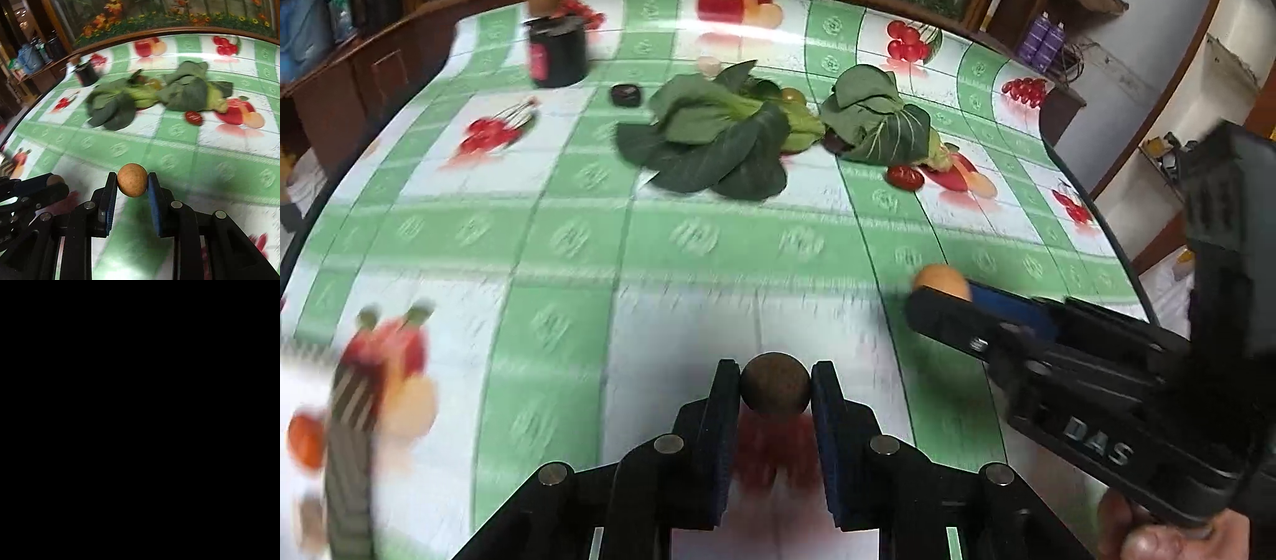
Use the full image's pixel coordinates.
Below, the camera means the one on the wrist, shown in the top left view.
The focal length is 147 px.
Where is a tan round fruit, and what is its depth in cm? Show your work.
Position in the image: (132, 180)
Edges: (117, 180), (147, 180)
Apparent span = 147 - 117 = 30 px
Actual span ≈ 2.4 cm
Depth = focal length × actual span / apparent span = 147 × 2.4 / 30 = 11.8 cm
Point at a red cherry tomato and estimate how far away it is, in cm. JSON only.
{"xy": [193, 118], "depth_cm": 18.1}
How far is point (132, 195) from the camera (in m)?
0.108
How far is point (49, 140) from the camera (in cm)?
26.3
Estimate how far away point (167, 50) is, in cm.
30.4
